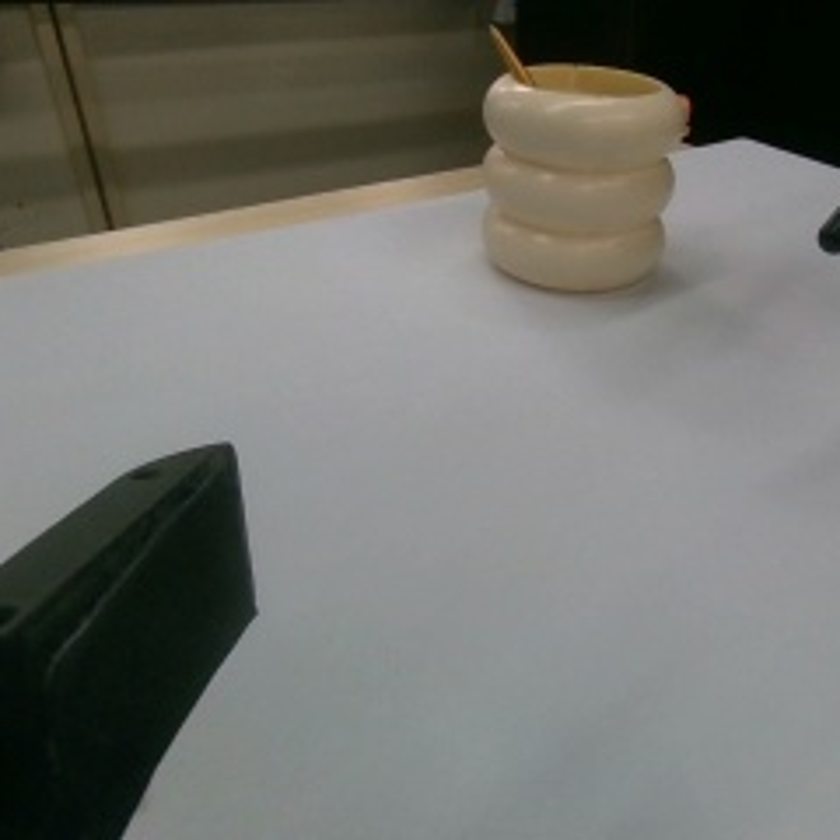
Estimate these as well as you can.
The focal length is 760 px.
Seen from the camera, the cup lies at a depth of 35.5 cm.
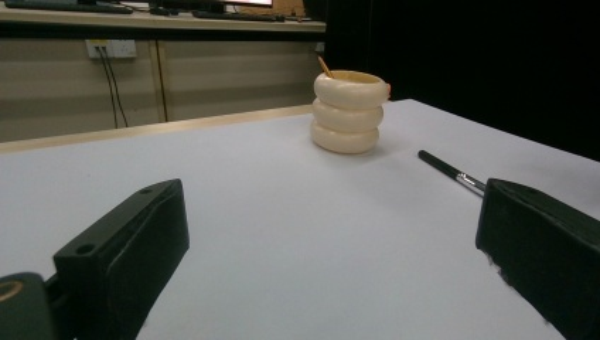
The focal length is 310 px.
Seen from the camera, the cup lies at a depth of 39.1 cm.
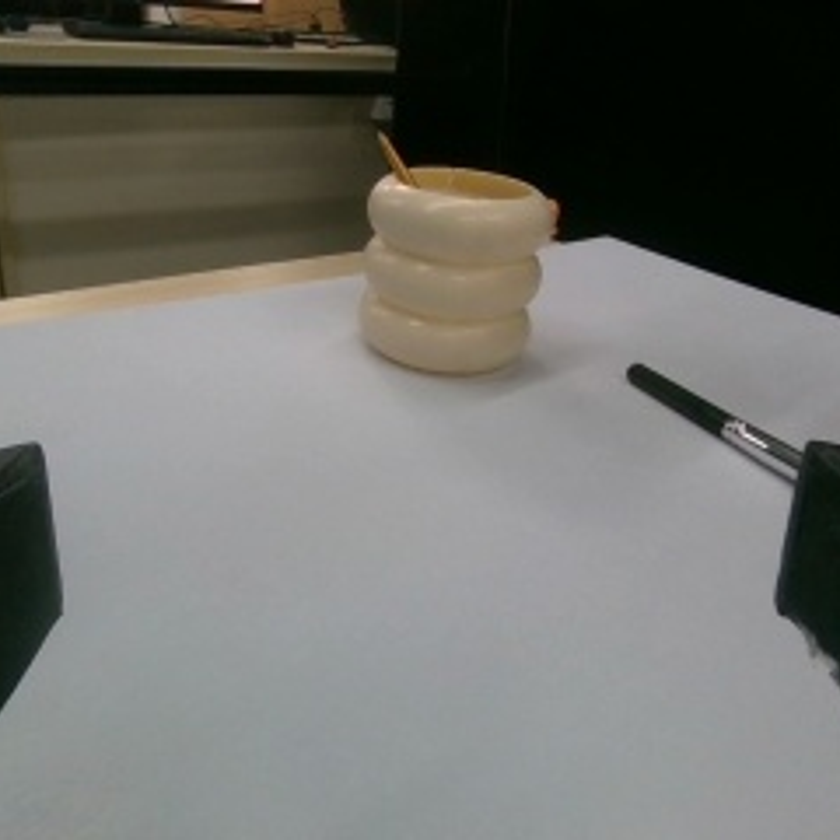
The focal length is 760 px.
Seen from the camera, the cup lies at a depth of 38.8 cm.
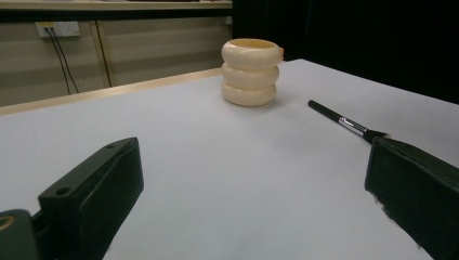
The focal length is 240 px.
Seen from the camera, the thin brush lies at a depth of 33.3 cm.
